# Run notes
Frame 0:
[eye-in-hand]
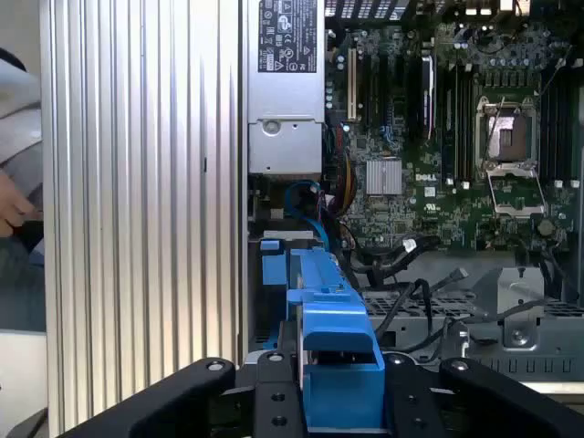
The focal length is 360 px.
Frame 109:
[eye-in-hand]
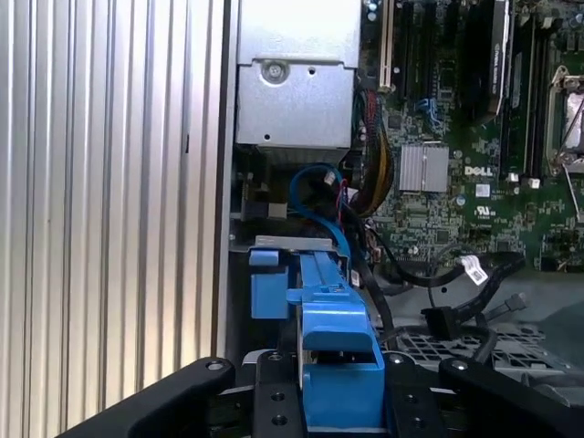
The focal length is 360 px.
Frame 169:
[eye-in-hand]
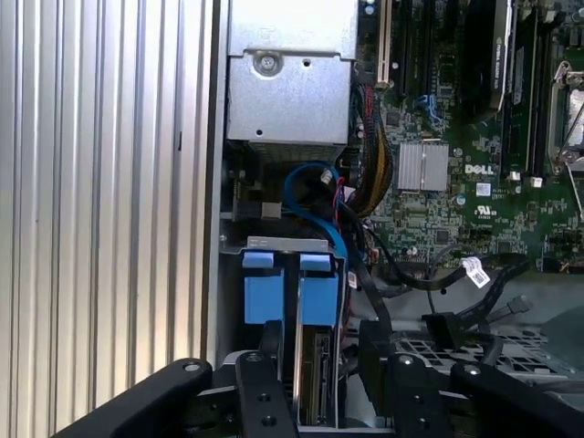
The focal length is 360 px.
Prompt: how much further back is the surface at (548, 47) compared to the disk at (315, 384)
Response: Roughly 11.0 cm.

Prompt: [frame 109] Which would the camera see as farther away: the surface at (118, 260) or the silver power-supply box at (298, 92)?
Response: The surface at (118, 260) is the more distant one.

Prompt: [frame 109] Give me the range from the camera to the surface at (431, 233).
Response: Depth: 34.0 cm.

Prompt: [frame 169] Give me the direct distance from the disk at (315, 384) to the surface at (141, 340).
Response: It's about 22.9 cm.

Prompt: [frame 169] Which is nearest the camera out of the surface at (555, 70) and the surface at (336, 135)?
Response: The surface at (336, 135), I think.

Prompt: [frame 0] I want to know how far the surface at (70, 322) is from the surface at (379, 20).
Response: Somewhere around 56.4 cm.

